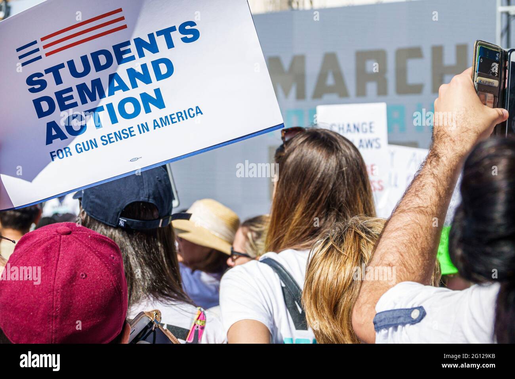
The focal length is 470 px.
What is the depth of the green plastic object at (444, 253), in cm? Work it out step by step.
Edge pixels: (443, 226), (451, 274)
Actual size ≈ 22.1 cm
Apparent size = sqrt((451 - 443)^2 + (274 - 226)^2) = 49 px
Distance from the camera = focal length * actual size / apparent size = 470 * 22.1 / 49 = 212.0 cm
